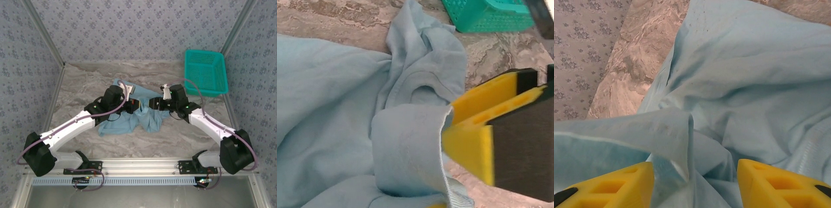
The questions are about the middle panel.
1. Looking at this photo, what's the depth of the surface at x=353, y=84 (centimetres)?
Approx. 30.7 cm.
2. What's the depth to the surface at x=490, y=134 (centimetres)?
Approx. 12.5 cm.
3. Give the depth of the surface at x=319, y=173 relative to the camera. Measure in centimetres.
Approx. 25.9 cm.
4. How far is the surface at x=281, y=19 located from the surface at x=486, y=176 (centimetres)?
Approx. 32.5 cm.
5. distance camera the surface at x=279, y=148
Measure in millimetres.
Approx. 263 mm.
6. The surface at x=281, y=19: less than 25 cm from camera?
No.
